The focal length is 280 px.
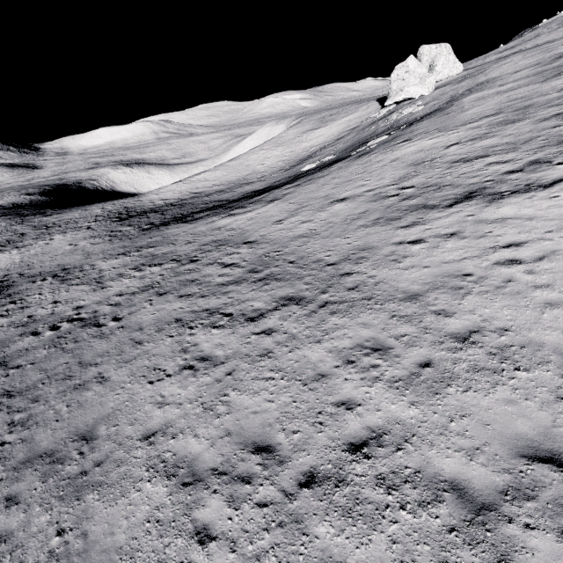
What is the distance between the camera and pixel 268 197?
2750cm

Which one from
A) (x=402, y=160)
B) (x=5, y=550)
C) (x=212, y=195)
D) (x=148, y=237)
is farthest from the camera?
(x=212, y=195)

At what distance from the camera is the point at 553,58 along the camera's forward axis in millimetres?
31562

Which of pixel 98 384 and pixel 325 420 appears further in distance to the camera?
pixel 98 384

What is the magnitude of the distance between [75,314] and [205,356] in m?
11.1

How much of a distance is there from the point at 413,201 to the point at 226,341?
39.3ft

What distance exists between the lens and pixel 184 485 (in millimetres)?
6672

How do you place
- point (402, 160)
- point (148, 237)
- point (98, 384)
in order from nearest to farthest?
point (98, 384) → point (402, 160) → point (148, 237)

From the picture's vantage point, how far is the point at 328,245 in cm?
1430

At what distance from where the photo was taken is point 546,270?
28.0 feet

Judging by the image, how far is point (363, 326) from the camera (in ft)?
30.0

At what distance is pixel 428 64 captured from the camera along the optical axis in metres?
50.7

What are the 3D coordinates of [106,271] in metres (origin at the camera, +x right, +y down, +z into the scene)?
(-13.52, -0.78, 21.80)

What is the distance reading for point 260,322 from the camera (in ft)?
36.1

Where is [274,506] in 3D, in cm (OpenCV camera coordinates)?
(-14, 463, 580)

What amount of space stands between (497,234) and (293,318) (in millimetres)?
8306

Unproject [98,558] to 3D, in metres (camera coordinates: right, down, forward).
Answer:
(-3.82, 5.80, 5.90)

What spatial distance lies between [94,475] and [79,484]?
0.37 metres

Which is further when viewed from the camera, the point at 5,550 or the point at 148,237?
the point at 148,237

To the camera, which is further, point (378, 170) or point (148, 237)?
point (148, 237)

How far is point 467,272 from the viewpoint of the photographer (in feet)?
31.5

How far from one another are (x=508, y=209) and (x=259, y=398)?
12.3 metres

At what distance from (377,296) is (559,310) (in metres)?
4.70
